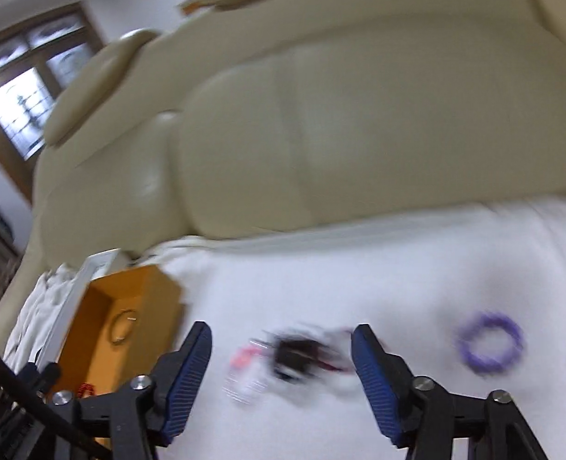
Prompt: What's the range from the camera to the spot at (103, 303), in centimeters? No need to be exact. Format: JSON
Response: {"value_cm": 41}

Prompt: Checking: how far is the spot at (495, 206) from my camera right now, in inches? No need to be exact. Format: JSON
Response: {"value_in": 11}

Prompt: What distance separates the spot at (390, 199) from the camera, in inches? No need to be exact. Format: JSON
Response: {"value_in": 12}

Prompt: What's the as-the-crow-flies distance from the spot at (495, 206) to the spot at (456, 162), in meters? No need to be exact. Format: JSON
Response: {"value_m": 0.08}

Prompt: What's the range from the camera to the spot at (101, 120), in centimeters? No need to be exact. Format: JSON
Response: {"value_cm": 59}

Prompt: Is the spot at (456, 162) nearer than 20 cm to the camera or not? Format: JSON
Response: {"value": false}

